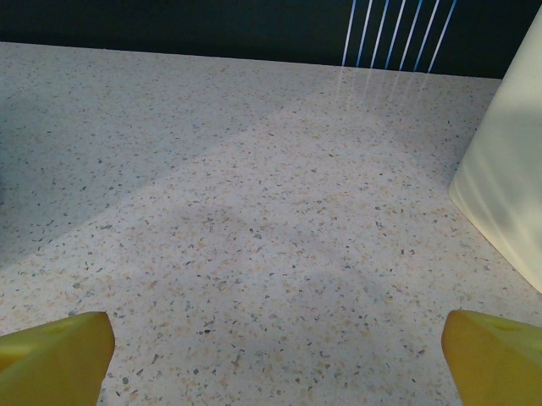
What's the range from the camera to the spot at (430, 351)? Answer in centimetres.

17 cm

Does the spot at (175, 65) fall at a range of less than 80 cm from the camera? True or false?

true

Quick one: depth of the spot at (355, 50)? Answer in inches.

16 in

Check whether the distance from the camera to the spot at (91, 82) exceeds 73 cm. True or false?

false

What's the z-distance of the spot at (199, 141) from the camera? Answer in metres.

0.29 m

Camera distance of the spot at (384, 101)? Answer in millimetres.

352 mm

